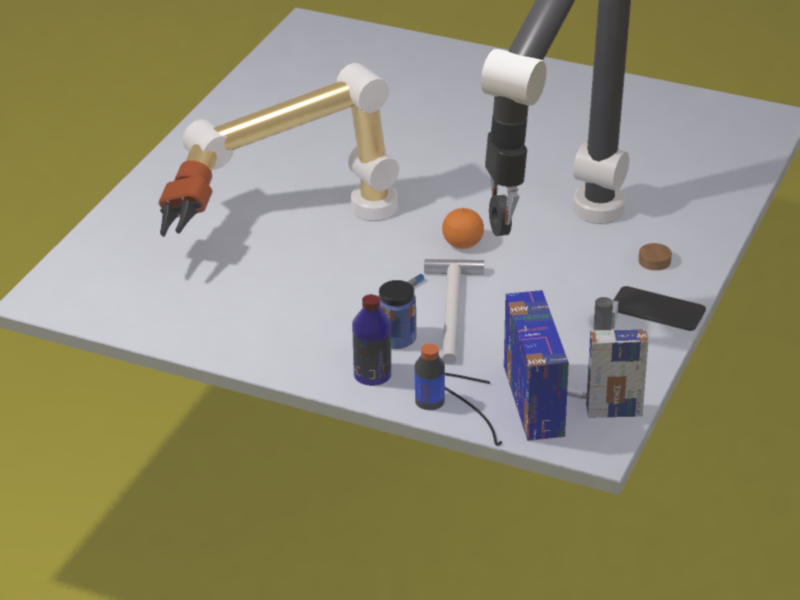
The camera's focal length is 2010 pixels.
Measured from the camera, the cylinder at (603, 314) is 3.50 metres away.
In camera coordinates, the box at (535, 365) has a depth of 3.22 metres.
The z-distance from the camera to pixel (85, 553) is 4.14 metres.
Along the camera's viewing axis, the bottle at (429, 378) is 3.34 metres out.
